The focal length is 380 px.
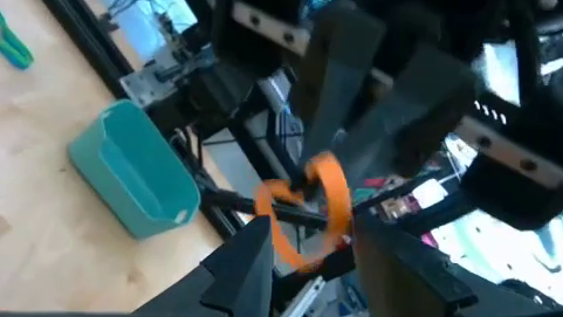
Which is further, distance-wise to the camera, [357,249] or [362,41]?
[362,41]

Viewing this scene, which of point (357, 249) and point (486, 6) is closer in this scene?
point (357, 249)

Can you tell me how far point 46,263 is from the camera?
1.007 ft

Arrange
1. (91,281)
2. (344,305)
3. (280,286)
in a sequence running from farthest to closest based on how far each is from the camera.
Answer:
(344,305) → (280,286) → (91,281)

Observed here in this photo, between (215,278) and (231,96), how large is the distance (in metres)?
0.497

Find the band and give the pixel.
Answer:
[306,214]

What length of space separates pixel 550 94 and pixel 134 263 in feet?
1.294

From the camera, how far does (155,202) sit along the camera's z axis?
0.494 metres

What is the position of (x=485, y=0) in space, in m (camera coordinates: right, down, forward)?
(0.085, -0.066, 0.161)

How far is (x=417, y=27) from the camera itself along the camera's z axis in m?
0.165

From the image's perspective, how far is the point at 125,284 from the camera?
1.241 feet

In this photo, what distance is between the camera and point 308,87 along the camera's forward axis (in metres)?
0.177

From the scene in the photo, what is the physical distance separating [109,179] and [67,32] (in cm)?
25.7

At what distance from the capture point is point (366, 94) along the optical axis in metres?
0.172

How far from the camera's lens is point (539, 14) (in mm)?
192

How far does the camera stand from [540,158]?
0.159 meters

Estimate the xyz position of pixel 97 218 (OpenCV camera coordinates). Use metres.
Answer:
(-0.192, 0.062, 0.389)

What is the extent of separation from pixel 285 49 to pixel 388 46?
0.054 m
